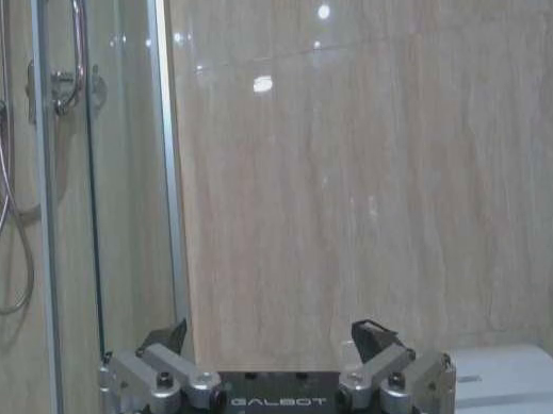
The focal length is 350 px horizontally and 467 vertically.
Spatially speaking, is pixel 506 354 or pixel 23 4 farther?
pixel 23 4

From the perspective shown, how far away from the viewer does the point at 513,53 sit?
948 millimetres

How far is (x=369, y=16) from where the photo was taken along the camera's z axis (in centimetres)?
96.5

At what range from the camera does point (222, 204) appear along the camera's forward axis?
927 millimetres

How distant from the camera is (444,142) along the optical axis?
935 millimetres

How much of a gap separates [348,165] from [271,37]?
13.40 inches

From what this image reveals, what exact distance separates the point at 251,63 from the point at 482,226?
2.246 ft

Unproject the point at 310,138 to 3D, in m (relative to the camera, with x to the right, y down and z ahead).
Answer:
(0.088, -0.137, 0.939)

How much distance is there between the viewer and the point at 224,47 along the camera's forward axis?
970 millimetres

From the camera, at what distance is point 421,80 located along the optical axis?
950 mm

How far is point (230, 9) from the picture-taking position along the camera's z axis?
3.204ft

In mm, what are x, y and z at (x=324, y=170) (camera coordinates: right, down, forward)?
(124, -72, 928)

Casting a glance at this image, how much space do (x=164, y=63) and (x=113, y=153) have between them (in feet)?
1.21

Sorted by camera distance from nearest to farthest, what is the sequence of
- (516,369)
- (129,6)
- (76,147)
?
(76,147) → (516,369) → (129,6)

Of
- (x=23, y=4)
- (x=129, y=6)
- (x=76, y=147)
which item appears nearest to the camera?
(x=76, y=147)

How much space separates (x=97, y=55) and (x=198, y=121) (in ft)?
1.21

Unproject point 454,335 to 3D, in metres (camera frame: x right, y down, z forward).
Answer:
(0.443, 0.242, 0.878)

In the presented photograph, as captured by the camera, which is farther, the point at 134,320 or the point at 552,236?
the point at 552,236

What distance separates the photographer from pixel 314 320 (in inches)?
34.62

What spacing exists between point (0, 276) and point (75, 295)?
659mm

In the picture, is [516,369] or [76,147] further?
[516,369]

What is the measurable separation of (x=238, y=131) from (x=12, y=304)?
2.426ft

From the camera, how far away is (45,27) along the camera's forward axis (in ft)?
1.68
